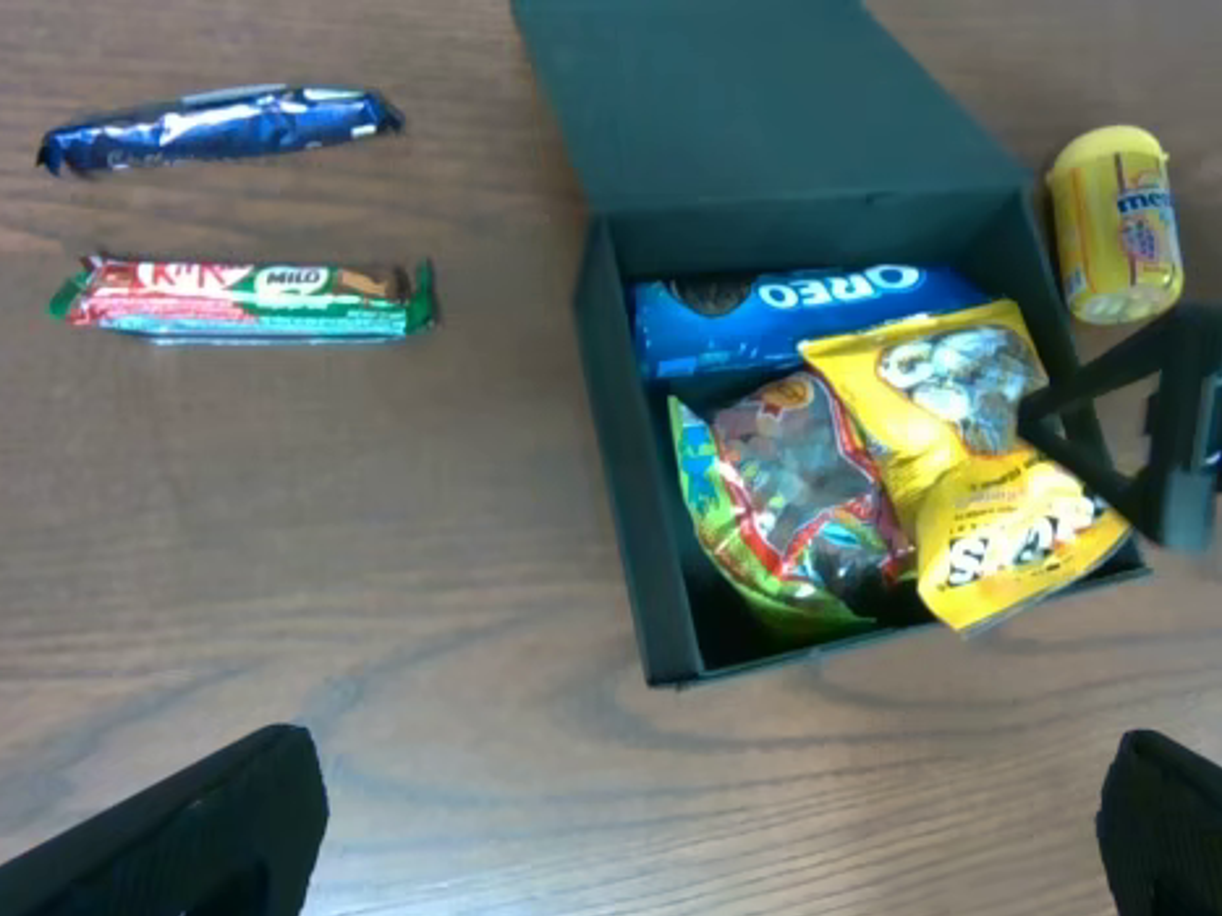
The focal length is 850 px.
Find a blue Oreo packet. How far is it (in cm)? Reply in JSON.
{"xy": [718, 325], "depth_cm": 36.4}
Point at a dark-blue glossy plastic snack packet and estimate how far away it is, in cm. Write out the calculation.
Position in the image: (260, 119)
Edges: (214, 93), (221, 158)
Apparent span = sqrt((221 - 214)^2 + (158 - 93)^2) = 65 px
Physical span ≈ 2.6 cm
Depth = focal length * physical span / apparent span = 850 * 2.6 / 65 = 34.0 cm
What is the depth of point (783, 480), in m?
0.365
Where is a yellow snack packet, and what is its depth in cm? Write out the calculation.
Position in the image: (927, 375)
Edges: (906, 319), (1040, 594)
Apparent span = sqrt((1040 - 906)^2 + (594 - 319)^2) = 306 px
Physical span ≈ 13.0 cm
Depth = focal length * physical span / apparent span = 850 * 13.0 / 306 = 36.1 cm
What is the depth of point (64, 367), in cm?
33.9
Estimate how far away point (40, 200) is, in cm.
35.3
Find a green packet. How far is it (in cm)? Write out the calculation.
Position in the image: (179, 302)
Edges: (240, 341), (241, 265)
Apparent span = sqrt((241 - 240)^2 + (341 - 265)^2) = 76 px
Physical span ≈ 3.2 cm
Depth = focal length * physical span / apparent span = 850 * 3.2 / 76 = 35.8 cm
